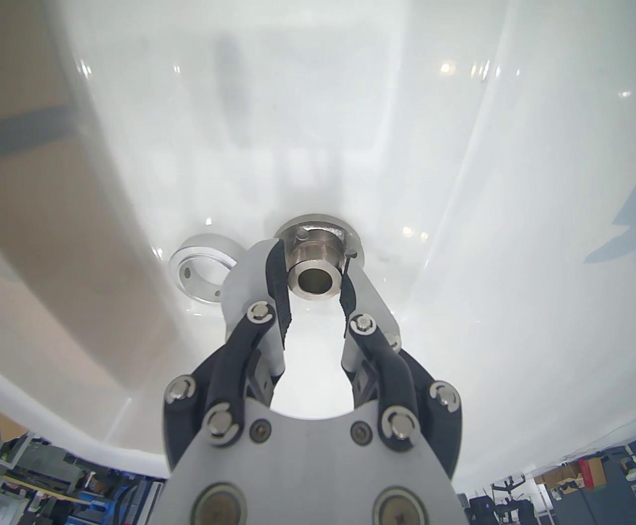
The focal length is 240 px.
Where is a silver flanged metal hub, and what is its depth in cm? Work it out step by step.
Position in the image: (319, 241)
Endpoints: (311, 214), (333, 295)
Size in the image = sqrt((333 - 311)**2 + (295 - 214)**2) = 84 px
True size ~ 4.5 cm
Depth = focal length * true size / size in the image = 240 * 4.5 / 84 = 12.9 cm
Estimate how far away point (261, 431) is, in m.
0.06
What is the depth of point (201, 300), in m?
0.15
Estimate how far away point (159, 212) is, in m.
0.13
